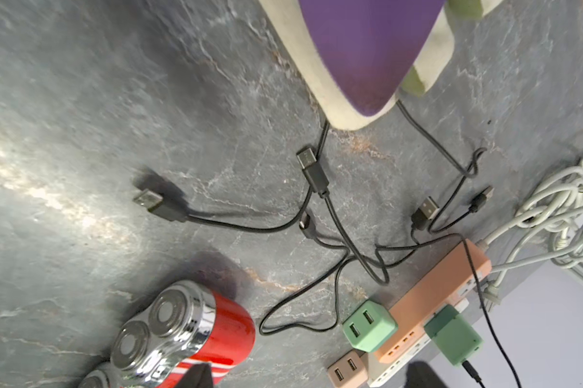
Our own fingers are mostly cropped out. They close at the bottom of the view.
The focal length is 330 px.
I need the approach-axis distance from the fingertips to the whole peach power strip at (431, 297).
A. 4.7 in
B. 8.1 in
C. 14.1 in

B.

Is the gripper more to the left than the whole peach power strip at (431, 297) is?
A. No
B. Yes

B.

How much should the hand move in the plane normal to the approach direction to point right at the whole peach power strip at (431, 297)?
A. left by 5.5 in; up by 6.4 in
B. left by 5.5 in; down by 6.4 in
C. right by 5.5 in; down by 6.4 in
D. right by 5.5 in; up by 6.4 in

C.

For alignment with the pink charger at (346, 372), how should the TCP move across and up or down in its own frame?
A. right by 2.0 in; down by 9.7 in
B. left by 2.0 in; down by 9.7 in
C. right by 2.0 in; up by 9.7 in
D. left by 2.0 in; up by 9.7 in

A.

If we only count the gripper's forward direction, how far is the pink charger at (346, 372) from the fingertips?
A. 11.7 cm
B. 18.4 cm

B.

